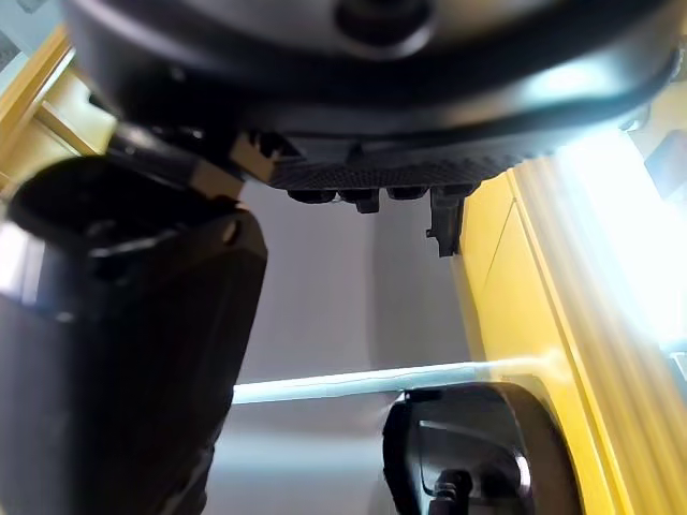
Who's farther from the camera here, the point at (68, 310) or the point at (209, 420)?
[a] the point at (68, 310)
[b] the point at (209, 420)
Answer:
[b]
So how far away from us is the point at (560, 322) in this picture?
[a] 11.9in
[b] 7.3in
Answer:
[b]
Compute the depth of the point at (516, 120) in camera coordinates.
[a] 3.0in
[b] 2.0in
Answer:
[b]
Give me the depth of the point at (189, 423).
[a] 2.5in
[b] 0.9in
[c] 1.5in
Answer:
[a]
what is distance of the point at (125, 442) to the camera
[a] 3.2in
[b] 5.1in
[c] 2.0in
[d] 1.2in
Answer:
[c]
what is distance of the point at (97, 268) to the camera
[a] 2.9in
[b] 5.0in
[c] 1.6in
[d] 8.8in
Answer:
[c]
